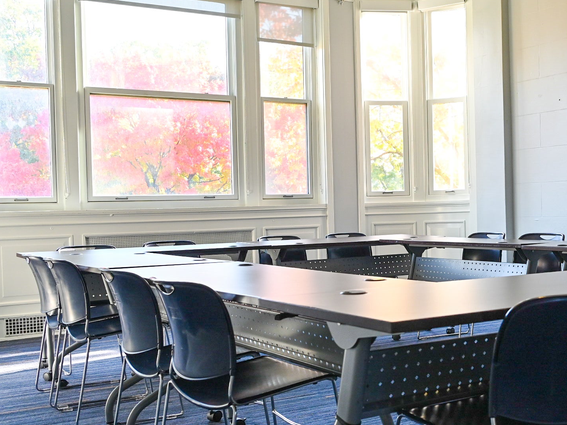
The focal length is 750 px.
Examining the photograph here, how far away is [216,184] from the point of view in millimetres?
7748

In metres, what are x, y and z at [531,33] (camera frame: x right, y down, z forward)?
(2.50, -1.81, 7.44)

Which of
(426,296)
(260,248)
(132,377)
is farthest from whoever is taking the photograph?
(260,248)

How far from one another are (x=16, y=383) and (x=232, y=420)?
2959 mm

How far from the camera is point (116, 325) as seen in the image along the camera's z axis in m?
4.19

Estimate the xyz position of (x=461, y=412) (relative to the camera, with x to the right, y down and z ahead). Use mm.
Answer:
(528, 596, 2177)

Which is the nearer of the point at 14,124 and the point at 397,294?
the point at 397,294

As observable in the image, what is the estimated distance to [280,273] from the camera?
3411mm

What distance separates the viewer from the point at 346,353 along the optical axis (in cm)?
212

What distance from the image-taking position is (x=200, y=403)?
2523mm

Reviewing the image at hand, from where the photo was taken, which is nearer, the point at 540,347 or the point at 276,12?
the point at 540,347

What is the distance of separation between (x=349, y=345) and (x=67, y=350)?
2500mm

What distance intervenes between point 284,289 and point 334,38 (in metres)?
5.95

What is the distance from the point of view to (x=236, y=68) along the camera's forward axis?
7.83 meters

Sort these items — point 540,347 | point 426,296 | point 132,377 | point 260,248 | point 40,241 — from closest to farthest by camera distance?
point 540,347, point 426,296, point 132,377, point 260,248, point 40,241

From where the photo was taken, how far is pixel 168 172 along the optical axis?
7.52 meters

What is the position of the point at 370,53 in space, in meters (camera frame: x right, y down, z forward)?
(0.99, -1.81, 8.46)

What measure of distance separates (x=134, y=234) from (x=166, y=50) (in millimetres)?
1871

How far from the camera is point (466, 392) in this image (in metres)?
2.41

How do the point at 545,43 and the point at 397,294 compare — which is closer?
the point at 397,294

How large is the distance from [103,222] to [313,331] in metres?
4.85

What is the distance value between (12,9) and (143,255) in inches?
135

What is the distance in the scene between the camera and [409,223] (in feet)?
27.8
